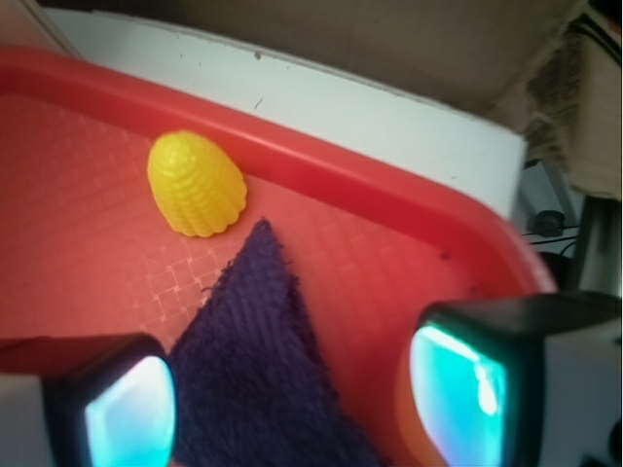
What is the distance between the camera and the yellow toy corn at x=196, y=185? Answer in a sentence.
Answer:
The yellow toy corn at x=196, y=185 sits 9.4 cm from the camera.
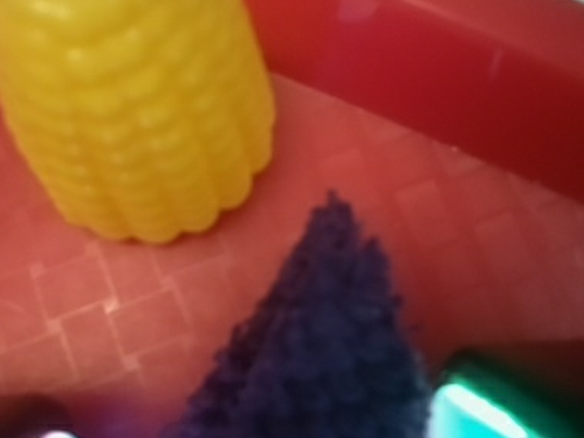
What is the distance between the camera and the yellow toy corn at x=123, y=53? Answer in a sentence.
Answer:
The yellow toy corn at x=123, y=53 sits 3.8 cm from the camera.
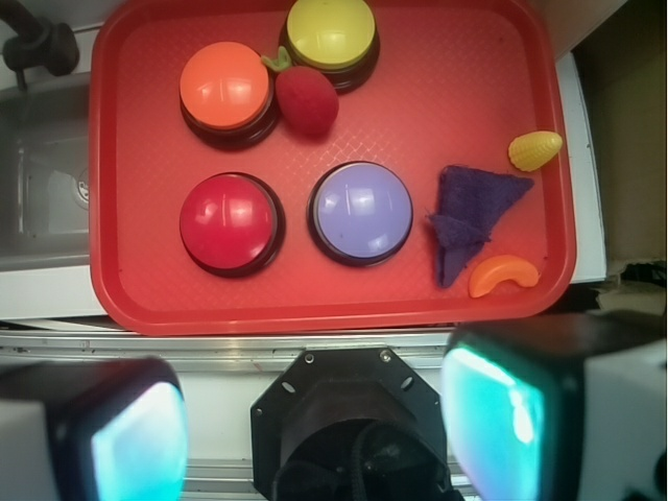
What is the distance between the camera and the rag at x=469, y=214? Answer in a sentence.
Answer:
The rag at x=469, y=214 sits 28.0 cm from the camera.
